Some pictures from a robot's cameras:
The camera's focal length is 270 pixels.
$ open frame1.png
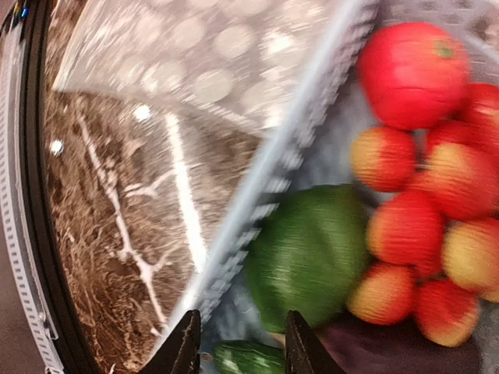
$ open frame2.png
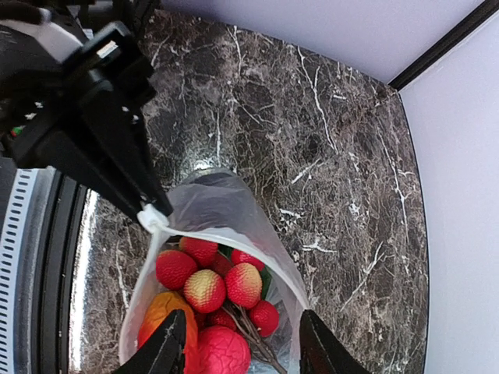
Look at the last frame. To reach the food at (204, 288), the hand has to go left.
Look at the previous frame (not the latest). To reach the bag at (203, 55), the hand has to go left.
